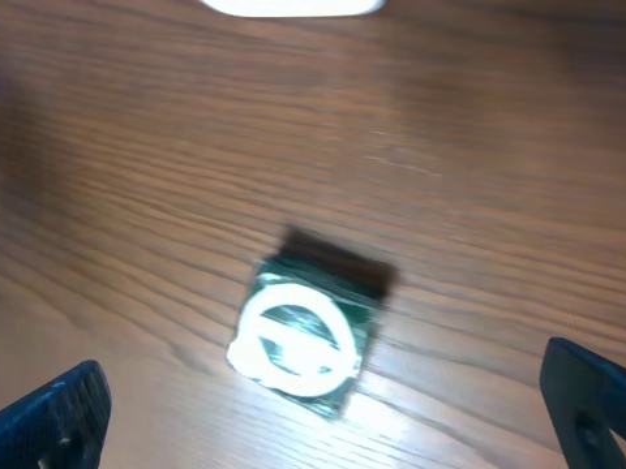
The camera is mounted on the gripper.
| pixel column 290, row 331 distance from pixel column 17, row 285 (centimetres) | 21.8 |
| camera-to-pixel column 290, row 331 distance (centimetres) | 20.7 |
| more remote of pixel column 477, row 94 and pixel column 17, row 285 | pixel column 17, row 285 |
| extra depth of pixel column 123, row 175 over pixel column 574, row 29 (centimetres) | 8.2 |
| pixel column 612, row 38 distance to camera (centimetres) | 17.1 |
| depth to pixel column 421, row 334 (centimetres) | 21.1 |
